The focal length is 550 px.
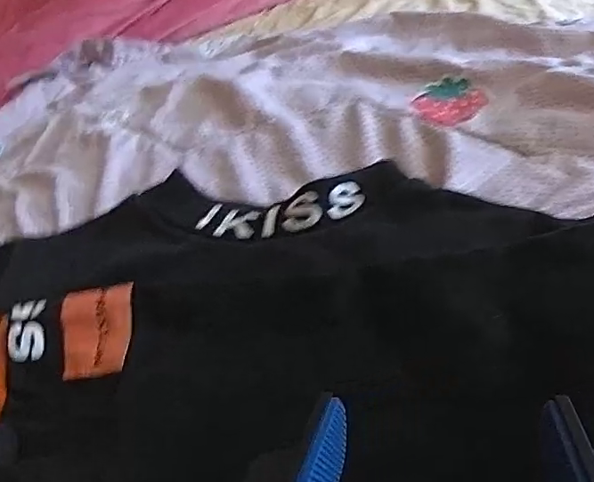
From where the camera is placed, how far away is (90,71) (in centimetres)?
73.3

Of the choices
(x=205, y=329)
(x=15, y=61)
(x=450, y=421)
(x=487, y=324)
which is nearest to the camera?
(x=450, y=421)

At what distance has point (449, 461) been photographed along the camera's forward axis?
0.161m

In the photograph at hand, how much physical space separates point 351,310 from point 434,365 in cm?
4.6

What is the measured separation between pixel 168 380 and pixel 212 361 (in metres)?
0.021

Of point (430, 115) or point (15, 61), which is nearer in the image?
point (430, 115)

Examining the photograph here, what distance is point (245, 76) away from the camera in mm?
456

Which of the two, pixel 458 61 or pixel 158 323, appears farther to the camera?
pixel 458 61

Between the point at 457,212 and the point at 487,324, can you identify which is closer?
the point at 487,324

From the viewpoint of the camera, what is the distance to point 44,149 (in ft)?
1.670

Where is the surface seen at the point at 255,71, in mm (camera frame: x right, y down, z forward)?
(-42, -150, 474)

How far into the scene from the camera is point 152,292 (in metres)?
0.264

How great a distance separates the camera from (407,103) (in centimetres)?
37.5

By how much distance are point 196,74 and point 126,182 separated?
15.0cm

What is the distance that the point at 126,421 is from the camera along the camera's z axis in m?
0.208

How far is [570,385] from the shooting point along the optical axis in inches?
6.29

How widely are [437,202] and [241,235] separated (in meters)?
0.103

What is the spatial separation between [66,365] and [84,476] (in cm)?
7.7

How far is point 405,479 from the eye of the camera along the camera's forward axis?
0.529 feet

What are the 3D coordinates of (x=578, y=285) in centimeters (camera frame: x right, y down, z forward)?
(10.5, 1.6, 18.6)

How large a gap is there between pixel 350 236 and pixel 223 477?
13.1cm

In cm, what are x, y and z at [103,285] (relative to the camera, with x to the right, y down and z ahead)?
(-10.7, 2.2, 28.7)

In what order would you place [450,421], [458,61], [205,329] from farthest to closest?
[458,61]
[205,329]
[450,421]
